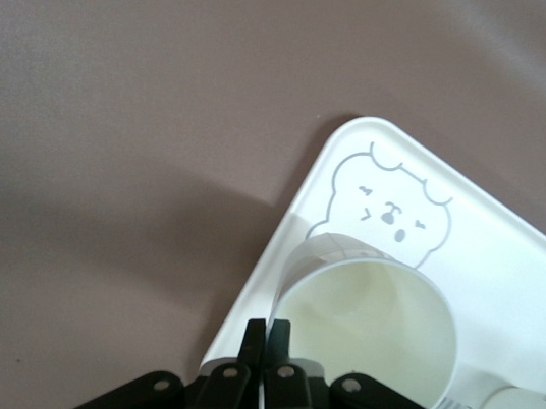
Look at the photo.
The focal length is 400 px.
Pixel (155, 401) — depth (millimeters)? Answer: 105mm
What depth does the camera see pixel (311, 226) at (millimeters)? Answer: 258mm
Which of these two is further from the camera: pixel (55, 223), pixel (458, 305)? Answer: Pixel (458, 305)
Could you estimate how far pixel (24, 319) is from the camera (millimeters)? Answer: 229mm
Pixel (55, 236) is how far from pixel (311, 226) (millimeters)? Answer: 151mm
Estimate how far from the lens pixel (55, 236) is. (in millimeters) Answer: 228mm
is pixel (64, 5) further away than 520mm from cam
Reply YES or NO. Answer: NO
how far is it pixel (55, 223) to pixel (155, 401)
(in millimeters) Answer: 157mm
